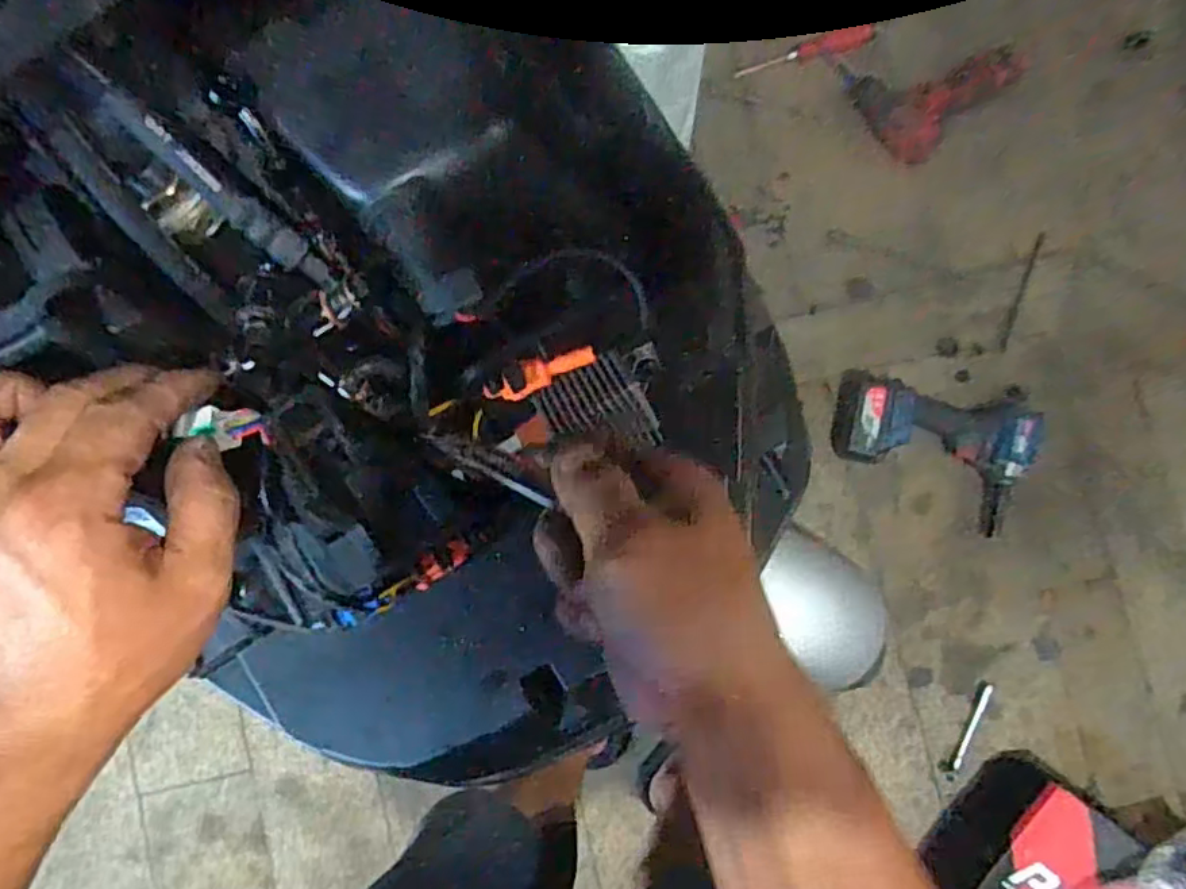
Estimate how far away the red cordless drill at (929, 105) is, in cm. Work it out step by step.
Endpoints: (844, 89), (1024, 71)
Real size ≈ 25.7 cm
Size in the image = √((1024 − 844)² + (89 − 71)²) = 181 px
Focal length ≈ 770 px
Distance from the camera = focal length × real size ÷ size in the image = 770 × 25.7 ÷ 181 = 109.3 cm
